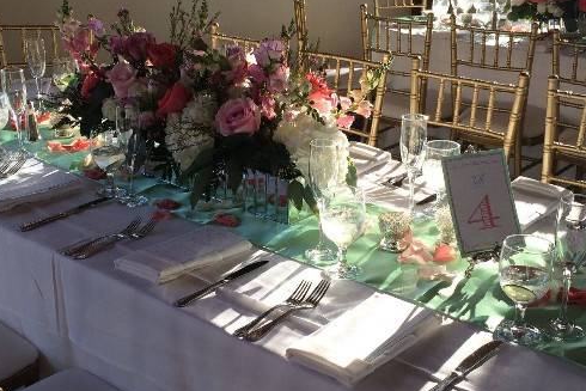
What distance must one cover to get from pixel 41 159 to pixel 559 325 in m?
1.44

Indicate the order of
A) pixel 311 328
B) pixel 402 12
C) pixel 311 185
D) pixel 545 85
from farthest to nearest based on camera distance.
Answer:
pixel 402 12 → pixel 545 85 → pixel 311 185 → pixel 311 328

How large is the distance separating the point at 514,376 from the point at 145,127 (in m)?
1.01

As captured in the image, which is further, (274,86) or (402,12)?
(402,12)

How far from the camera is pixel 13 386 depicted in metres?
1.64

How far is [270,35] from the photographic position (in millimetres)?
5055

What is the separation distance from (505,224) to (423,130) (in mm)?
327

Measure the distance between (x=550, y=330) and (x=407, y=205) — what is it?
0.59 meters

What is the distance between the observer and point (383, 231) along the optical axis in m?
1.55

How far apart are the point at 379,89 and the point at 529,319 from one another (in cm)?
137

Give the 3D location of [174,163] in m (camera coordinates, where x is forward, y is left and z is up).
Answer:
(1.74, 0.28, 0.08)

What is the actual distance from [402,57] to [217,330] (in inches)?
119

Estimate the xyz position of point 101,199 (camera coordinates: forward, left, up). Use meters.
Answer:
(1.78, 0.45, -0.01)

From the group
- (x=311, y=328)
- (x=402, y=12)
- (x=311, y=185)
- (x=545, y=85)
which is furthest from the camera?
(x=402, y=12)

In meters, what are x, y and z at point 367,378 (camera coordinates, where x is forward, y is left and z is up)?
(1.09, -0.11, -0.26)

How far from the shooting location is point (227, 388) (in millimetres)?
1220

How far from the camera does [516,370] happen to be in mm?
1107

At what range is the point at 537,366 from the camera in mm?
1114

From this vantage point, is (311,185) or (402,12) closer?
(311,185)

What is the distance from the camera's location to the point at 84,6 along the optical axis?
4.09 meters

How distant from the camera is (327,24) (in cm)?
561

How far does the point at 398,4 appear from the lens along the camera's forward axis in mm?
5890
